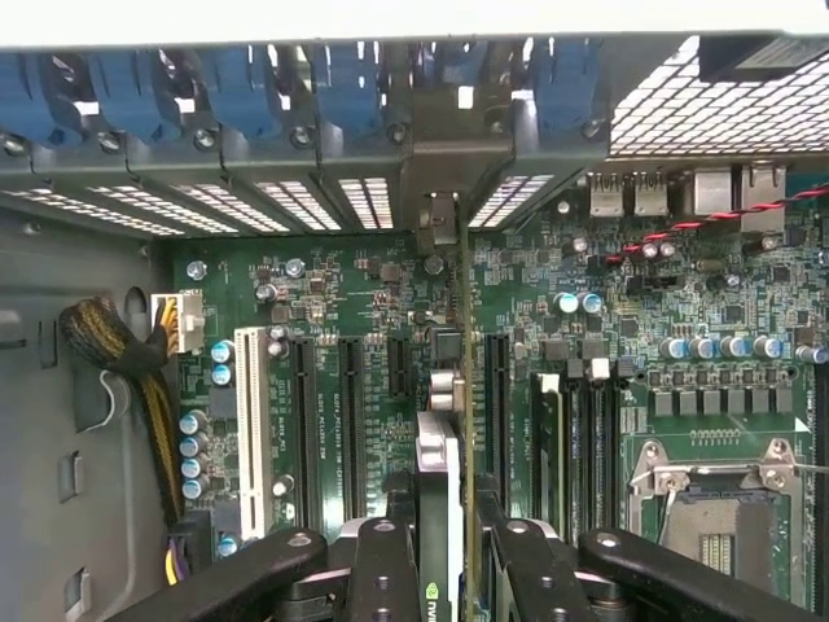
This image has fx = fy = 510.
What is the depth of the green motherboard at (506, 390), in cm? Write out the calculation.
Physical span ≈ 27.4 cm
Endpoints: (180, 376), (815, 404)
Span in pixels = √((815 - 180)² + (404 - 376)²) = 636 px
Distance = focal length · physical span / span in pixels = 510 · 27.4 / 636 = 22.0 cm
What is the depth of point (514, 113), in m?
0.106
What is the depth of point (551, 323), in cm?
21.7
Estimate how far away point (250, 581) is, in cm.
8.3
